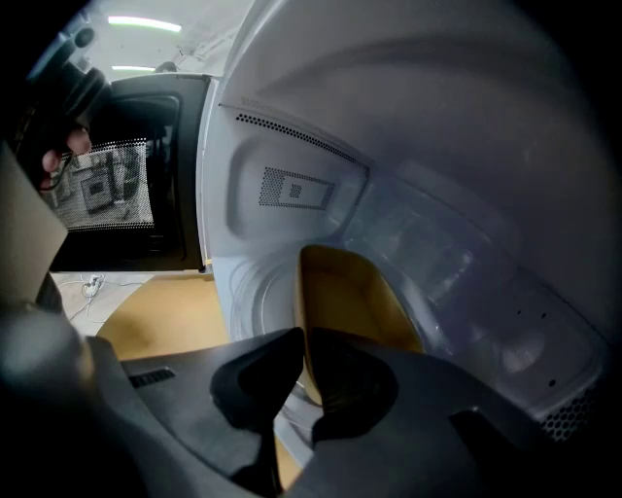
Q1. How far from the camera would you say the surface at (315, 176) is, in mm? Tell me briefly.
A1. 217 millimeters from the camera.

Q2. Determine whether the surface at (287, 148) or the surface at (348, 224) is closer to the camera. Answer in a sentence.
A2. The surface at (287, 148) is nearer.

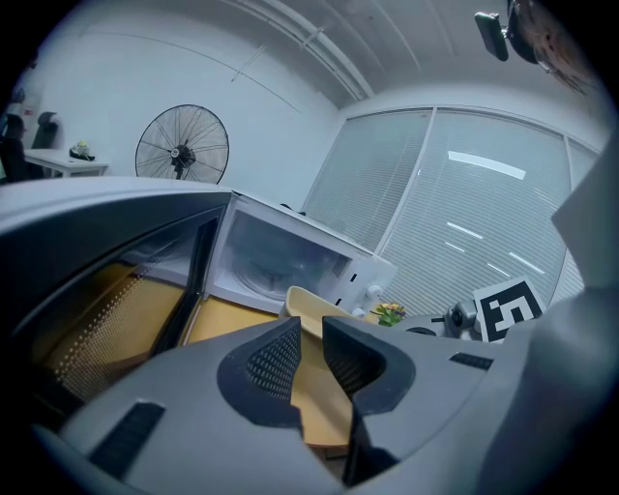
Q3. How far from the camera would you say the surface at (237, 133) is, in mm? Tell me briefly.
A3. 1205 millimeters from the camera.

